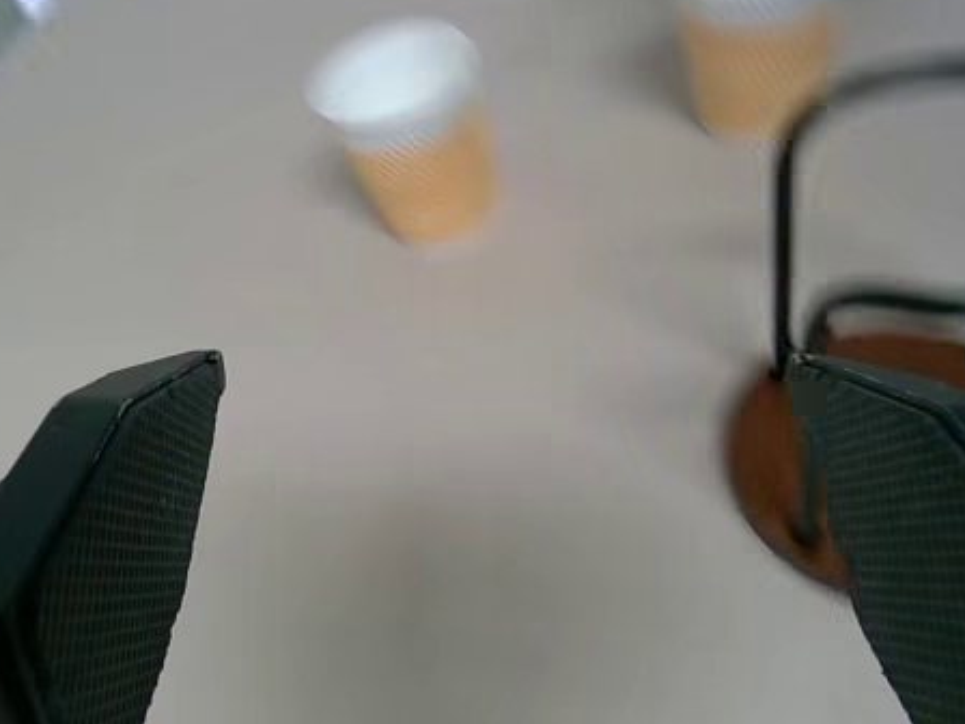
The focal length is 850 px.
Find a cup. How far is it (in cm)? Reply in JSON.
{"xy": [440, 119], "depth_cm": 36.1}
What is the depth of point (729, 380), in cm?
31.2
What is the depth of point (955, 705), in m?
0.07
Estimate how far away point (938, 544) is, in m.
0.07
